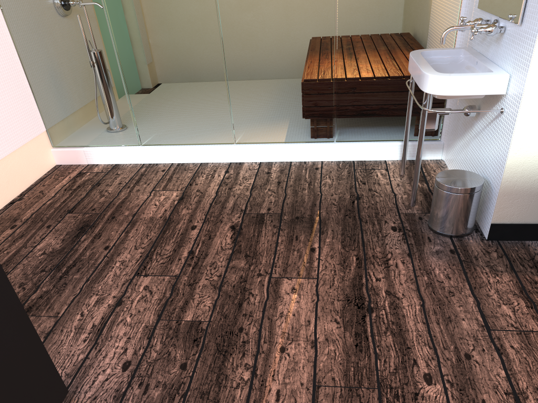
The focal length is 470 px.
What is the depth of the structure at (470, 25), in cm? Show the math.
Opposite edges: (440, 38), (504, 26)
Actual size ≈ 29.9 cm
Size in the image = √((504 − 440)² + (38 − 26)²) = 65 px
Distance = focal length × actual size ÷ size in the image = 470 × 29.9 ÷ 65 = 216.2 cm
